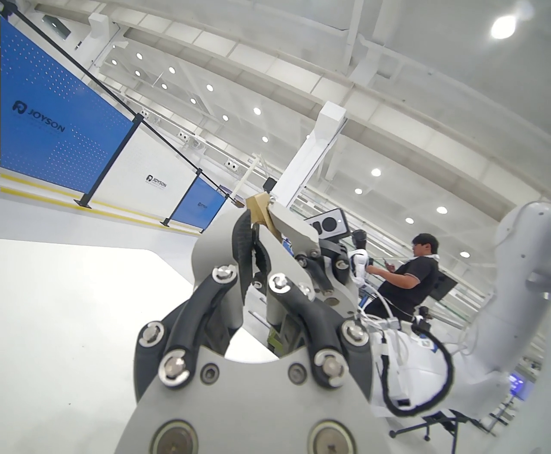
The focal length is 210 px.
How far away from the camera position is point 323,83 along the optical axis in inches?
195.64

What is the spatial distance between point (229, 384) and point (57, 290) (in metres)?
0.428

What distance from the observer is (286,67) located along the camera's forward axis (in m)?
5.209

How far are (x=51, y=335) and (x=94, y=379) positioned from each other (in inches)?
3.41

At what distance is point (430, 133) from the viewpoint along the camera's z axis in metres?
4.376

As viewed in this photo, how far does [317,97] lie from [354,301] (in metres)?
5.984

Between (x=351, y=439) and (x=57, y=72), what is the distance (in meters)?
2.438

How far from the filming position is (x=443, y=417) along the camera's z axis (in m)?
1.446

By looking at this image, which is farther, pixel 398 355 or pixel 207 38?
pixel 207 38

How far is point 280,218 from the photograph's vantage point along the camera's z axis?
0.586 ft

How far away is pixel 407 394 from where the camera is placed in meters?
0.281

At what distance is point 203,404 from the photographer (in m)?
0.059

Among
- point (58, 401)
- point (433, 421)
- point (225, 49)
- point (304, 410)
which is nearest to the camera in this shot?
point (304, 410)

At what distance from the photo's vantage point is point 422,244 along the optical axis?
1.688 m

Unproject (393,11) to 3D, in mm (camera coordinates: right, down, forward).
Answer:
(2210, -3627, 3051)

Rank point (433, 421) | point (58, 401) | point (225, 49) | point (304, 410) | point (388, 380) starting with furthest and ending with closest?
point (225, 49) → point (433, 421) → point (388, 380) → point (58, 401) → point (304, 410)

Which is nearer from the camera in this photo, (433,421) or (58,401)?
(58,401)

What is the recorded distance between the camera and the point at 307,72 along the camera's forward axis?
5077 millimetres

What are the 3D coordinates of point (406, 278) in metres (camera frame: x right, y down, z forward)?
(1.120, 0.379, 1.536)

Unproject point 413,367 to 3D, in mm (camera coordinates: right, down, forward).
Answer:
(237, 214, 299)

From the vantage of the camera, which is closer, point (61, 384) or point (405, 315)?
point (61, 384)

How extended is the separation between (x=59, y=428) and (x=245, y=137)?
757.3 centimetres

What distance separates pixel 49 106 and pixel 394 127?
5835 mm
